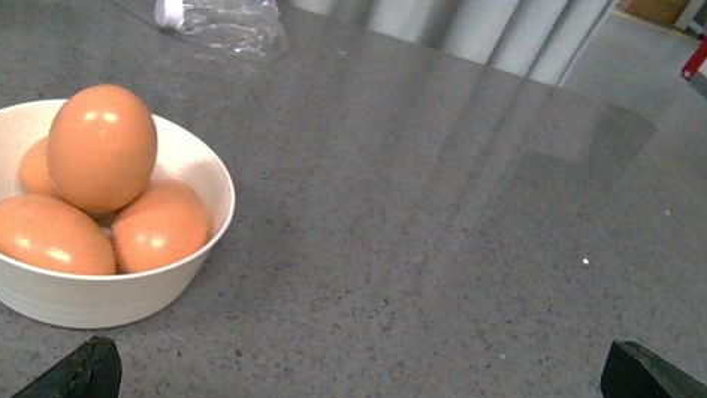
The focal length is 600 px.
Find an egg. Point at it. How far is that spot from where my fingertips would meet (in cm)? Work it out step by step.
Where the fingertips would meet: at (349, 356), depth ≈ 10.0 cm
Egg: at (100, 147), depth ≈ 22.8 cm
Forward = object depth - fingertip depth = 22.8 - 10.0 = 12.8 cm
Right of the fingertips ≈ -8.5 cm
Down from the fingertips ≈ -5.1 cm
Total distance = √(forward² + right² + down²) = √(12.8² + (-8.5)² + (-5.1)²) = 16.2 cm
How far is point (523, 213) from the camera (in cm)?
43.0
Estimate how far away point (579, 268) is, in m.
0.394
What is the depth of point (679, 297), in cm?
40.3
